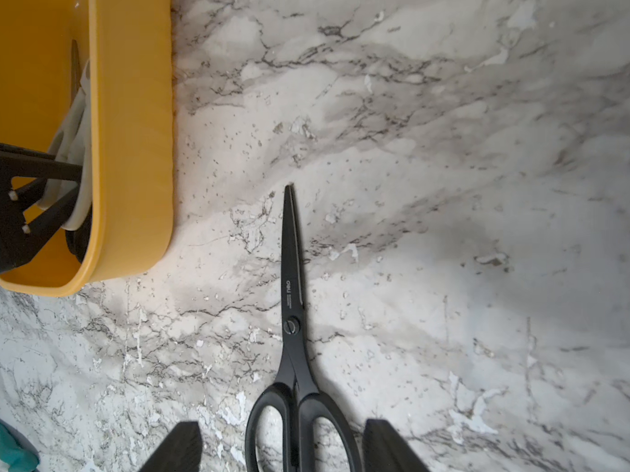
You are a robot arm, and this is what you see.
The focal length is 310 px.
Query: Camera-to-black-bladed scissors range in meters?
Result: 0.168 metres.
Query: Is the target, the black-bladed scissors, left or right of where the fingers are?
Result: Right.
